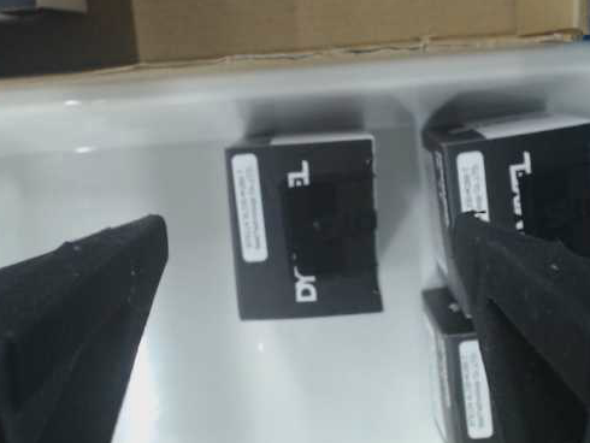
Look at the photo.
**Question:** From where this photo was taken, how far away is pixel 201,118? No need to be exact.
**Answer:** 294 mm

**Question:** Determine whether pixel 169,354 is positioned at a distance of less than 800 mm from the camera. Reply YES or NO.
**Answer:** YES

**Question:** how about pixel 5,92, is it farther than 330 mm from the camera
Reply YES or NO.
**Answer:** NO

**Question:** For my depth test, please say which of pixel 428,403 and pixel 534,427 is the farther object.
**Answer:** pixel 428,403

